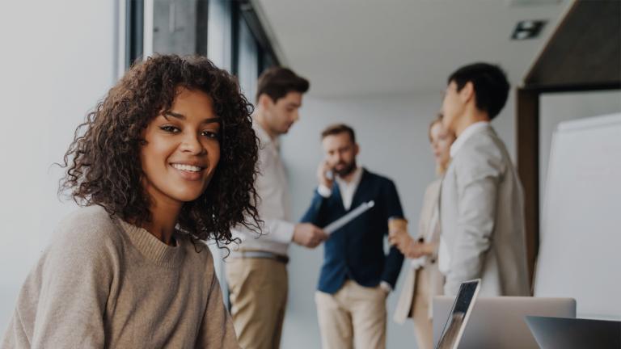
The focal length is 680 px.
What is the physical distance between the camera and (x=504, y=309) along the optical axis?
1512 millimetres

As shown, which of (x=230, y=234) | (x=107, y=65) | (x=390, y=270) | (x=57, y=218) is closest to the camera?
(x=230, y=234)

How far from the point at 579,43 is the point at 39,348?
4.76m

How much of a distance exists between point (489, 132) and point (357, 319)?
1345 millimetres

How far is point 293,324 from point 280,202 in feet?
13.7

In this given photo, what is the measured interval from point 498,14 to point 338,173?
5.66 ft

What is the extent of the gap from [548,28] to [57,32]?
381 centimetres

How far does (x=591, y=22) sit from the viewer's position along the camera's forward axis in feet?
14.9

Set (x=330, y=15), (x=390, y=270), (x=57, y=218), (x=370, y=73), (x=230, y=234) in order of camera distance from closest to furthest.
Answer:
(x=230, y=234) → (x=57, y=218) → (x=390, y=270) → (x=330, y=15) → (x=370, y=73)

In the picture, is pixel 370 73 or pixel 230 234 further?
pixel 370 73

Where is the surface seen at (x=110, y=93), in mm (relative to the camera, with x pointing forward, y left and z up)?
(1435, 420, 171)

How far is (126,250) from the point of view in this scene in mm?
1268

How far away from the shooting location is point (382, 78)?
21.2ft

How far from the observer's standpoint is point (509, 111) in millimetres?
6906

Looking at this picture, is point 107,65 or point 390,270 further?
point 390,270

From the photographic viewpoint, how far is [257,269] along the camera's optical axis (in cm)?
273

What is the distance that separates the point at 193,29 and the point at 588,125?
72.1 inches

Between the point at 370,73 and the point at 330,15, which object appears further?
the point at 370,73

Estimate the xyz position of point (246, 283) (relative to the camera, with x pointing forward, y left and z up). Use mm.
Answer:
(2723, 256, -433)

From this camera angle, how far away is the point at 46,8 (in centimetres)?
193

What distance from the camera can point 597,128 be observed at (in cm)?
309

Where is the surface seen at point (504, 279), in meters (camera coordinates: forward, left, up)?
(2.48, -0.70, -0.38)

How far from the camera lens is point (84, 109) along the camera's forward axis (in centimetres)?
224
